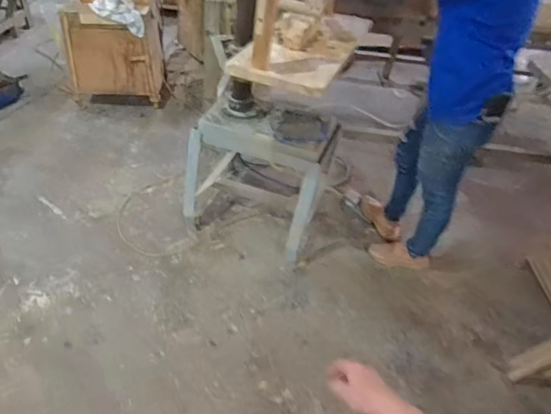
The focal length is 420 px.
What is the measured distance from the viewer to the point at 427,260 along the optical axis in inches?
78.33

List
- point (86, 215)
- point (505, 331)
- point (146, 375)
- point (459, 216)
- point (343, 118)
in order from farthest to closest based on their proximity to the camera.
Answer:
point (343, 118), point (459, 216), point (86, 215), point (505, 331), point (146, 375)

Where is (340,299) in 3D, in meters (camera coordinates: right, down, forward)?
(0.256, 0.380, 1.744)

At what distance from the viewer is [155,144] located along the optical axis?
2.337m

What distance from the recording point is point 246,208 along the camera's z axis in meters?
2.108

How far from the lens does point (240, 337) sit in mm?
1556

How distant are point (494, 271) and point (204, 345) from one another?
135.7 centimetres

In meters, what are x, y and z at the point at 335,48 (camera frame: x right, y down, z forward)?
(0.191, -0.523, 1.460)

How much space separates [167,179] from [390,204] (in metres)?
1.106

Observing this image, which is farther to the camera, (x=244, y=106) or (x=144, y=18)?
(x=144, y=18)

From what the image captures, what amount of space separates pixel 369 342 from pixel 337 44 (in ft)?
3.512

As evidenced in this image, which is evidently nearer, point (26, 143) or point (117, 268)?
point (117, 268)

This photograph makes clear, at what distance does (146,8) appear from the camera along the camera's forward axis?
2.332 m

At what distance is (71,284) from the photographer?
5.419ft

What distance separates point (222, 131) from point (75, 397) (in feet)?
3.625

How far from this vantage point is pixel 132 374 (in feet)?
4.623

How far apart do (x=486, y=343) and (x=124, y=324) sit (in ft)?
4.612

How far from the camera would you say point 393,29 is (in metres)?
2.192

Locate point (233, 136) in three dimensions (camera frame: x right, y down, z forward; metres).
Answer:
(-0.171, -0.275, 1.657)

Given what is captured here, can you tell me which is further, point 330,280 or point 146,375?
point 330,280

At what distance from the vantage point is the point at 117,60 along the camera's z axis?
234.2cm

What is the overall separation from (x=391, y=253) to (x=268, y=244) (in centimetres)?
57.4

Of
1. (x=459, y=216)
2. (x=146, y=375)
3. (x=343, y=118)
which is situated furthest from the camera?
(x=343, y=118)
